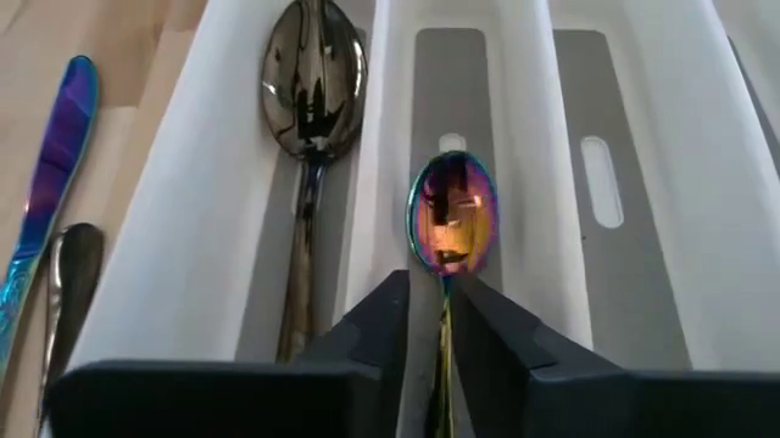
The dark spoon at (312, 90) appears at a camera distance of 0.149 m.
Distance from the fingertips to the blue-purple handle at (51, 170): 0.178 m.
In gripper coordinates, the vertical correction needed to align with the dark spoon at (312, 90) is 0.052 m up.
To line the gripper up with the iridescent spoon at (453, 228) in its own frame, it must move 0.007 m up.
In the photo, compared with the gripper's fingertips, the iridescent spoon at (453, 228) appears higher.
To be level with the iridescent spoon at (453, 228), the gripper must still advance 0.030 m.
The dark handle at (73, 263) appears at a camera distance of 0.152 m.
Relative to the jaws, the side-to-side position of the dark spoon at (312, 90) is 0.041 m to the left.
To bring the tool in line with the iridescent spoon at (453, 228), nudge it right.
